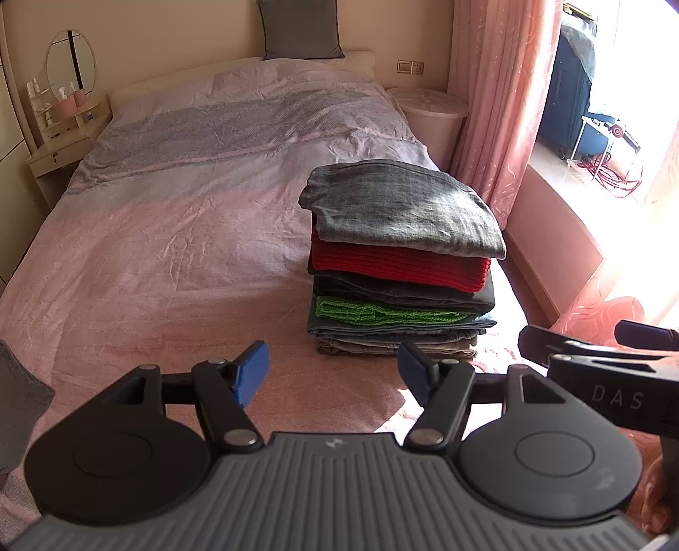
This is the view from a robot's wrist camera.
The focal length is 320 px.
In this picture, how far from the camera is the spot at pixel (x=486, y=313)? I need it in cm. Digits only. 48
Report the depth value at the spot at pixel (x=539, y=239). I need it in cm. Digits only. 132
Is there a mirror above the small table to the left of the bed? Yes, there is a mirror above the small table.
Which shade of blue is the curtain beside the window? The curtain is pink, not blue.
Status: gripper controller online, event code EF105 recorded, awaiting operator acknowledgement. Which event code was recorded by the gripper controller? Event code EF105.
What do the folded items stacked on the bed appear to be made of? The folded items appear to be made of fabric.
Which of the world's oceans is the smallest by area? The Arctic Ocean.
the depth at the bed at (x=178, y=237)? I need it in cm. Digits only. 73
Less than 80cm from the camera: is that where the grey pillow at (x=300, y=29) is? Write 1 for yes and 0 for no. 0
